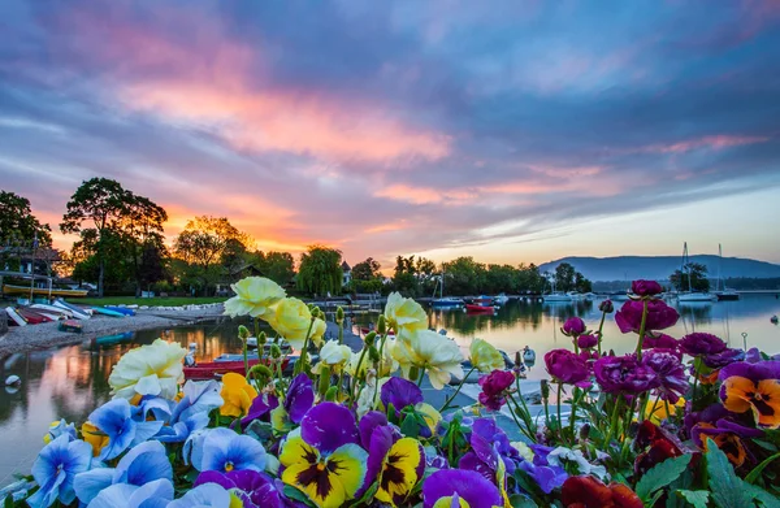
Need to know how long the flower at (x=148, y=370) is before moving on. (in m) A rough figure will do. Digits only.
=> 0.08
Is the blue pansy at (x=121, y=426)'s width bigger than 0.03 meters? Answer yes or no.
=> yes
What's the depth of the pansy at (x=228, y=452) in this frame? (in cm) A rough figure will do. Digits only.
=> 39
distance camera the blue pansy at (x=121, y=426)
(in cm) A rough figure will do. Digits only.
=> 43
